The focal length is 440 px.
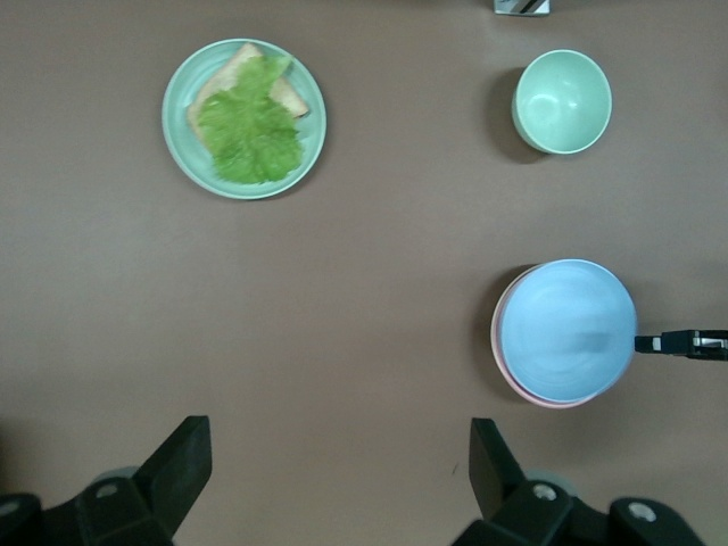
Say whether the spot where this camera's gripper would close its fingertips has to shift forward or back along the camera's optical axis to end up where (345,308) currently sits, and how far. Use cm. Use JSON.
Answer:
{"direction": "forward", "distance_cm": 43.9}

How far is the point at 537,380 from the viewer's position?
24.43 inches

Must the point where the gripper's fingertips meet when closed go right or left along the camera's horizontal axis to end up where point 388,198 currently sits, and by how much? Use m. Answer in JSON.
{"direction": "right", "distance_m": 0.039}

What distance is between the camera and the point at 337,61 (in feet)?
1.917

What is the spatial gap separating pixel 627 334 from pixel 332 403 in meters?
0.426

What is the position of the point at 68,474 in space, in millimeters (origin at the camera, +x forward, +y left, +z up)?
(566, 387, -255)

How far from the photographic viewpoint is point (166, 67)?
556mm

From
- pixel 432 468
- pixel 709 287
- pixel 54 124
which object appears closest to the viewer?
pixel 54 124

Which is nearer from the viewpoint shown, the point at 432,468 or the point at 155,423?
the point at 155,423

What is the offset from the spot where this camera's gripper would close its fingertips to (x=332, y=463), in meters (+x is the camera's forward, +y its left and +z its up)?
(0.448, 0.038, -0.197)

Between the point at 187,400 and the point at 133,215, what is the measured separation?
0.251m

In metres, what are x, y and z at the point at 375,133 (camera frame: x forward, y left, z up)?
(0.597, -0.011, 0.195)

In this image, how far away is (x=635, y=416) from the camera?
0.674 metres

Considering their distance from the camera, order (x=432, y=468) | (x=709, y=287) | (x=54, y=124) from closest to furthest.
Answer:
1. (x=54, y=124)
2. (x=432, y=468)
3. (x=709, y=287)

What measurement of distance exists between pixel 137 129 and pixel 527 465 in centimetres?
71.5

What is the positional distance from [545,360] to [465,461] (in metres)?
0.187

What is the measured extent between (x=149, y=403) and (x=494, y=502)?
56.6cm

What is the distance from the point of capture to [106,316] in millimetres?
562

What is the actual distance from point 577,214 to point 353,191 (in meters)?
0.331

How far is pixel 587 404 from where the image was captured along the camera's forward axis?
0.662 m

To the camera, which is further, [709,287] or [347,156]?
[709,287]

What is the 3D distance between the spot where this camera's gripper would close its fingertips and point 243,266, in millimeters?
451

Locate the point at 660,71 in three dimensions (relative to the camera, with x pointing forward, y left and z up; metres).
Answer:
(0.649, -0.435, 0.307)

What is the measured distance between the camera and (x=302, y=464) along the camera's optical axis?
0.607 meters

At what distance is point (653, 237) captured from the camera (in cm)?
66.2

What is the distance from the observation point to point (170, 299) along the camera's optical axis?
0.571 meters

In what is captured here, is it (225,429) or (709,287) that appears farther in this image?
(709,287)
